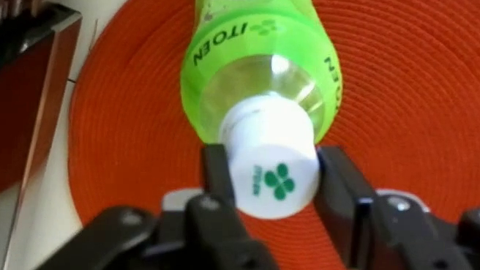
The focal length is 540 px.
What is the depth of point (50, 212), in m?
0.472
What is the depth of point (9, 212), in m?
0.480
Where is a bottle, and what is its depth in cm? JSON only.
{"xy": [261, 74], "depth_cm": 18.8}
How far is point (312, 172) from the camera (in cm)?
16.0
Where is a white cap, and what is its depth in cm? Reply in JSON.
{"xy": [265, 135], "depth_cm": 16.2}
